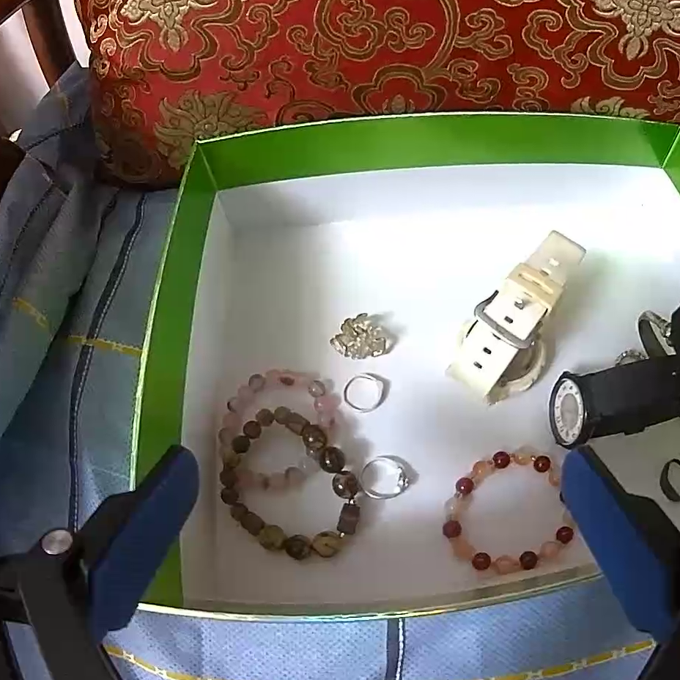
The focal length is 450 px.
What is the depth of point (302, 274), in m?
0.24
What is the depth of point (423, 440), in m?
0.20
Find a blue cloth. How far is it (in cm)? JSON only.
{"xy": [349, 676], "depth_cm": 14.6}
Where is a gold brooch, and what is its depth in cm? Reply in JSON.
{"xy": [361, 335], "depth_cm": 21.1}
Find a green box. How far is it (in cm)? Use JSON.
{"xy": [165, 296], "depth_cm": 16.1}
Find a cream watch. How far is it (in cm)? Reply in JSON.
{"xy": [514, 314], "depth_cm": 16.3}
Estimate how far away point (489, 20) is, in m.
0.16
